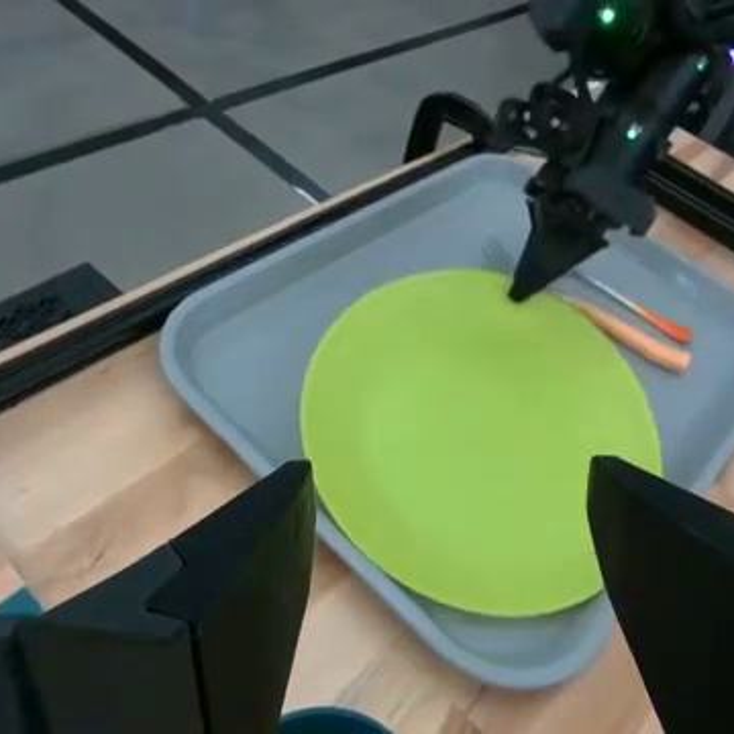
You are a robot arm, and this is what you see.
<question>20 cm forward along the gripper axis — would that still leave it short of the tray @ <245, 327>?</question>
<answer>yes</answer>
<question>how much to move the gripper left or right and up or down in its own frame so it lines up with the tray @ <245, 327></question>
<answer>left by 0.123 m, then down by 0.086 m</answer>
